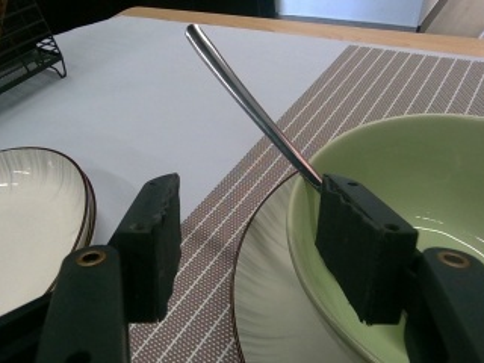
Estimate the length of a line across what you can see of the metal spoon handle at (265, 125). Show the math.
True span ≈ 8.4 cm
Edge pixels: (187, 26), (312, 184)
Span in pixels = √((312 - 187)² + (184 - 26)²) = 201 px
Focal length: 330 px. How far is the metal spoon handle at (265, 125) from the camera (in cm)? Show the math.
Depth = focal length × true span / span in pixels = 330 × 8.4 / 201 = 13.8 cm
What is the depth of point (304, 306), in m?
0.16
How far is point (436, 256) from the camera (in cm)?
6.7
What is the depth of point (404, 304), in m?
0.07
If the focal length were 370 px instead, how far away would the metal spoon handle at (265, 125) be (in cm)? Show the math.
Depth = focal length × true span / span in pixels = 370 × 8.4 / 201 = 15.5 cm
